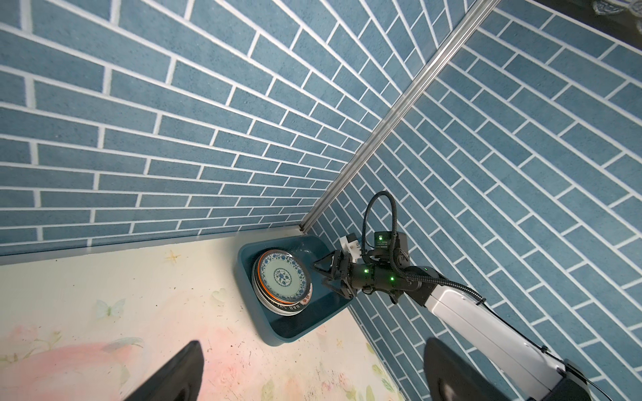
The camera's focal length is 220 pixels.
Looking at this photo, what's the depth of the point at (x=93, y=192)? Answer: 0.375 meters.
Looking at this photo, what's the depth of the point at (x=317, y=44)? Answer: 0.399 meters.
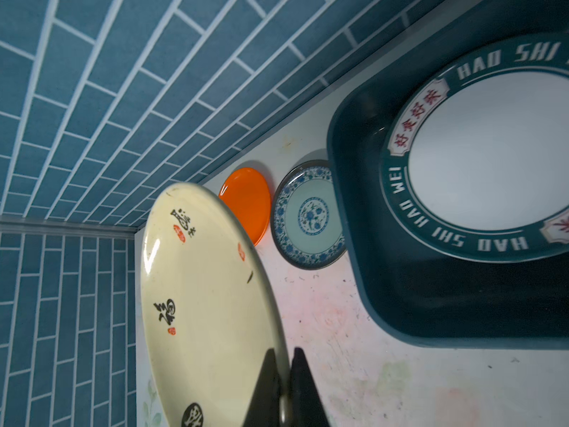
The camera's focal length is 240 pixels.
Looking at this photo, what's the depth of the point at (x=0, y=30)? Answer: 0.255 meters.
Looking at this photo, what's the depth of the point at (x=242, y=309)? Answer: 0.124 meters.
